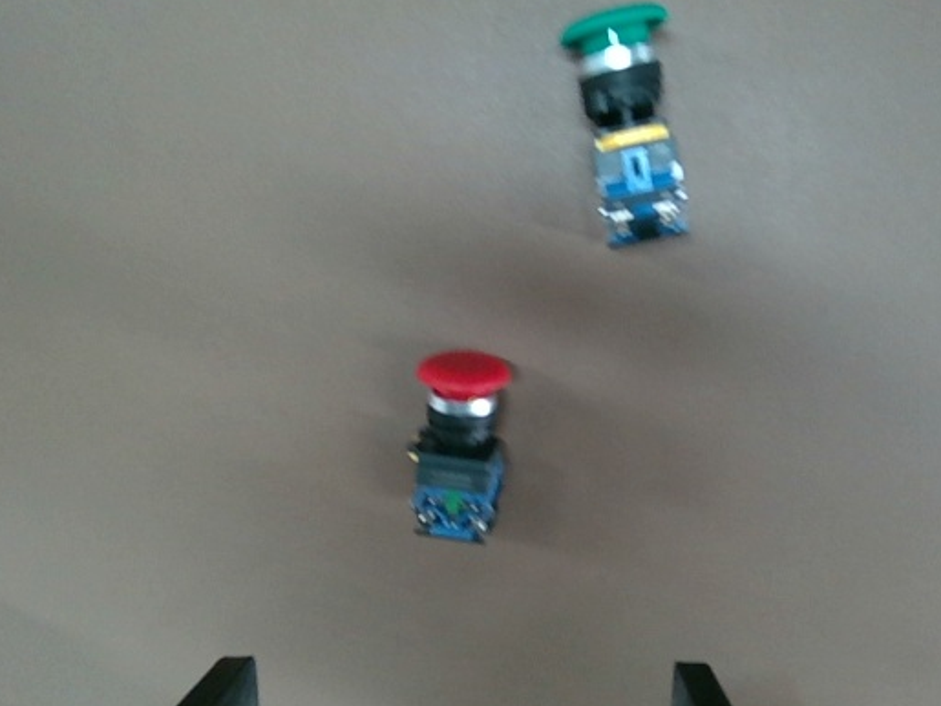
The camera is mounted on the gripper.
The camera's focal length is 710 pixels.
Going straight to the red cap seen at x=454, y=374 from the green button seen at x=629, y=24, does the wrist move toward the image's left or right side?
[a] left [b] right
a
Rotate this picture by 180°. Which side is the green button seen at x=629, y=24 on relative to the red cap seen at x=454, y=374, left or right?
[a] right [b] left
b
